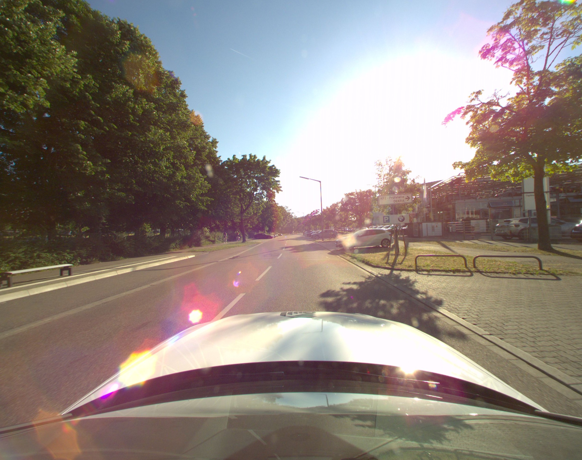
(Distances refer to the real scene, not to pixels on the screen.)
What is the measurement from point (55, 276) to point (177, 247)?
13.4 m

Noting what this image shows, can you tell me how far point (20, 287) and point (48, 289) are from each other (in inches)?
34.4

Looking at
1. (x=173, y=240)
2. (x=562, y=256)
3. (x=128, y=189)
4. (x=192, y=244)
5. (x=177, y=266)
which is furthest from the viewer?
(x=192, y=244)

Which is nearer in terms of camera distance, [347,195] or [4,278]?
[4,278]

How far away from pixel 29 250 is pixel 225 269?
8.87 m

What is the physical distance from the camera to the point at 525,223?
13.4 m

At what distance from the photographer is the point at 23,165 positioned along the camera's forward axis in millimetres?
14645

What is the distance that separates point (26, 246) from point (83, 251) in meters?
2.08

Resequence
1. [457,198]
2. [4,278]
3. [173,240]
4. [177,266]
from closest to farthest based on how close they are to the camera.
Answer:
[4,278] < [177,266] < [173,240] < [457,198]

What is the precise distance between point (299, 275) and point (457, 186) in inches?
1770

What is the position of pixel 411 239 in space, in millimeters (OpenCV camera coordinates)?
(11866, 1068, 22300)

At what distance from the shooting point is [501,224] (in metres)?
15.0

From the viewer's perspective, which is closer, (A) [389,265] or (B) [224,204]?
(A) [389,265]

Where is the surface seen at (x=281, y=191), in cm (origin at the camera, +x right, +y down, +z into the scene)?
(-215, -581, 3409)

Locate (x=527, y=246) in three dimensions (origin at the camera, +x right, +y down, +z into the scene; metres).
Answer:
(12.66, 0.95, 11.86)

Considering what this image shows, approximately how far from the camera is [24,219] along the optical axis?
1376 cm

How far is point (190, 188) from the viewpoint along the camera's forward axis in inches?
657

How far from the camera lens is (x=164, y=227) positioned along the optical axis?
26.6 metres

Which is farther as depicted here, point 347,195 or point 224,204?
point 347,195

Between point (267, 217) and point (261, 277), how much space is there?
157 ft

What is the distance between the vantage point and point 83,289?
22.7 ft

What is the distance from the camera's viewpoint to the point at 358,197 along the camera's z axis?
35453 mm

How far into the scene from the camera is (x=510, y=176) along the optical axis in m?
11.3
